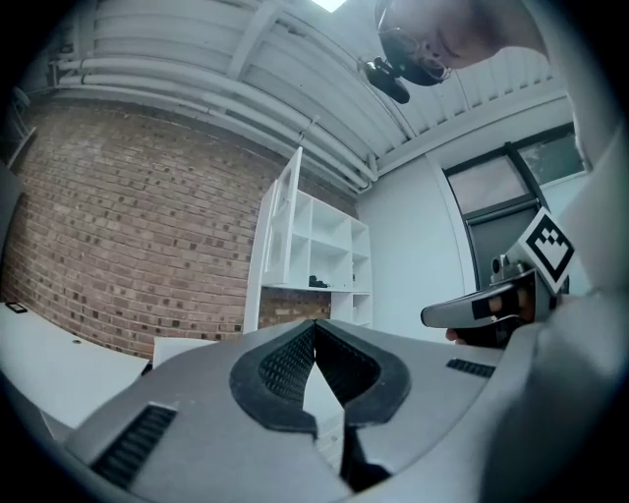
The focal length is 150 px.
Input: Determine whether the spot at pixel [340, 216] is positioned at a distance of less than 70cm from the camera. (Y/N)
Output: N
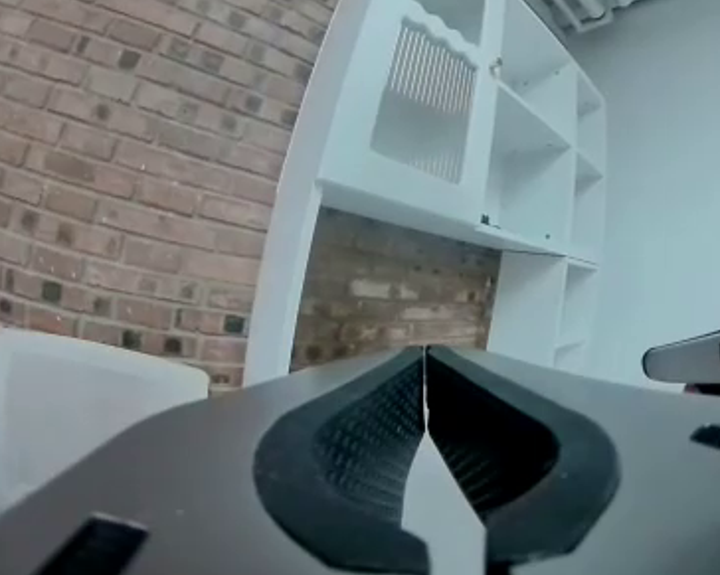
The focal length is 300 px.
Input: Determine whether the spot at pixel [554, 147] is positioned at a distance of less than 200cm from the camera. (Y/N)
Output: Y
